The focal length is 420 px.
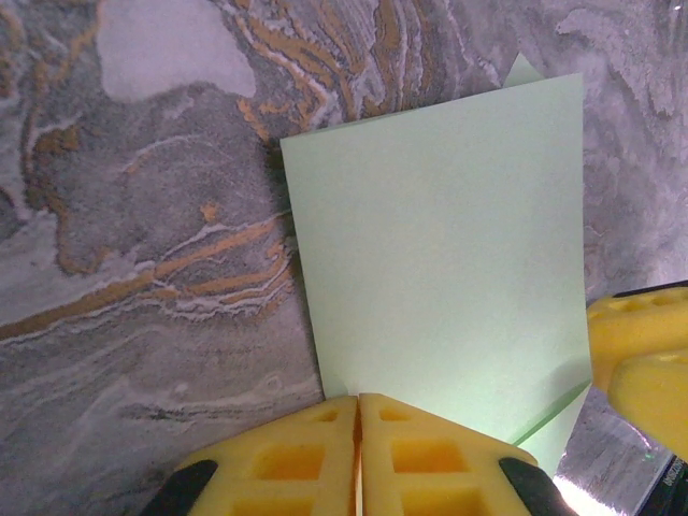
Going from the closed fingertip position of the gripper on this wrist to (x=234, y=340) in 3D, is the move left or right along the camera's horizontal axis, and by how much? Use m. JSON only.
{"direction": "left", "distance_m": 0.021}

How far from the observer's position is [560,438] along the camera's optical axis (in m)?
0.151

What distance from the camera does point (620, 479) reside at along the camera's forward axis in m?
0.258

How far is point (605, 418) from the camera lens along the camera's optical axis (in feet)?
0.707

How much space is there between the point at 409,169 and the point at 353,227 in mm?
17

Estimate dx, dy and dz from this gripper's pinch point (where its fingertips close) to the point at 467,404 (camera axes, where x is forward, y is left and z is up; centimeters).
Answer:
(1.9, -3.0, -0.4)

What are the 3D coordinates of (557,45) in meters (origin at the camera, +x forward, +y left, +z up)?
(0.121, -0.060, 0.062)

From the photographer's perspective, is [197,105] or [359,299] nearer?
[197,105]

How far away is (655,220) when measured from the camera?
0.685 feet

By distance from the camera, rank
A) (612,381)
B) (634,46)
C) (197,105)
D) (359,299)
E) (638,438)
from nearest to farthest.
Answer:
(197,105), (359,299), (612,381), (634,46), (638,438)

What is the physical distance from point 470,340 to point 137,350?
7.7cm

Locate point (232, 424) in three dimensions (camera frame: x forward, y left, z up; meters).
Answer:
(0.075, 0.021, -0.029)

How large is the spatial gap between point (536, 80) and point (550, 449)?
0.124 meters

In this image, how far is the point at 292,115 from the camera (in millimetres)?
71

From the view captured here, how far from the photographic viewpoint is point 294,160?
0.234 feet

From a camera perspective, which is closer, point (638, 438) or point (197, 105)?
point (197, 105)

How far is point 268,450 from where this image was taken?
0.070 m

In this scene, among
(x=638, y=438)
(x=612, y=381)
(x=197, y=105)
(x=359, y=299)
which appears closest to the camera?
(x=197, y=105)

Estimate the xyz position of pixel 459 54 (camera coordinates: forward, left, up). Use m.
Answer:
(0.095, -0.025, 0.046)

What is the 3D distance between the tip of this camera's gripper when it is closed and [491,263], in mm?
51

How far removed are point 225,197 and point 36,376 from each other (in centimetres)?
3.5

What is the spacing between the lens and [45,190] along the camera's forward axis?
0.169 ft

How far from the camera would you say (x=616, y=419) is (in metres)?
0.229

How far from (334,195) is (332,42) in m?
0.027

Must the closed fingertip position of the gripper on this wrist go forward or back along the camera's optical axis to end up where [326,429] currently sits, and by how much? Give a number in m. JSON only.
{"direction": "back", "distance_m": 0.020}

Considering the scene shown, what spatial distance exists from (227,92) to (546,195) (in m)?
0.093

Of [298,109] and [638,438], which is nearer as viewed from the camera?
[298,109]
